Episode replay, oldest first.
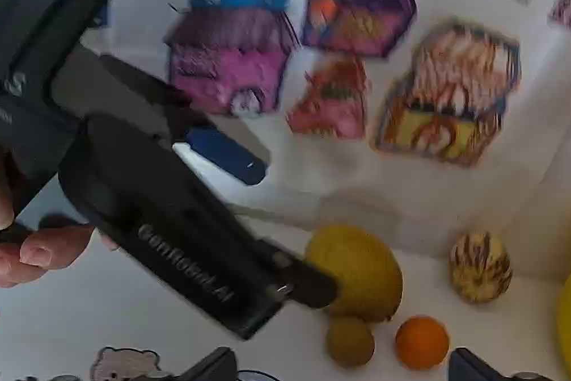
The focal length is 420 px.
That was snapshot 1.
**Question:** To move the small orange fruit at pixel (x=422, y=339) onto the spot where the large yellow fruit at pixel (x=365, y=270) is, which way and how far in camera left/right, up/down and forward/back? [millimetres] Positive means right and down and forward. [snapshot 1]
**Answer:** [-35, -42, -5]

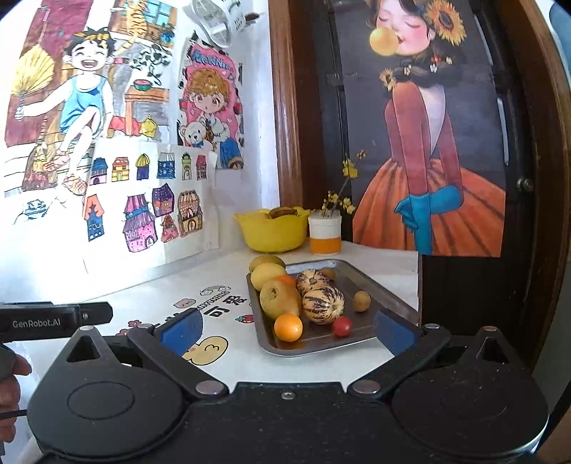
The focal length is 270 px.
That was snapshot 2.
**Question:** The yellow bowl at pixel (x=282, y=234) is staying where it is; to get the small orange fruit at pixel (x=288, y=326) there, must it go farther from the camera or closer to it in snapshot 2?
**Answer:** farther

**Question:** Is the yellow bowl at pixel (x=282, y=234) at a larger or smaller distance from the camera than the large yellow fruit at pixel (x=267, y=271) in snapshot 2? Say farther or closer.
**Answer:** farther

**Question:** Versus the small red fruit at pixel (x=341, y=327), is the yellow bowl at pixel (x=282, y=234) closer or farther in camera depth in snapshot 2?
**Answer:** farther

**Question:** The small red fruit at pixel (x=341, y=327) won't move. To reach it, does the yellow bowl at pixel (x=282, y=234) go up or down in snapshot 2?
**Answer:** down

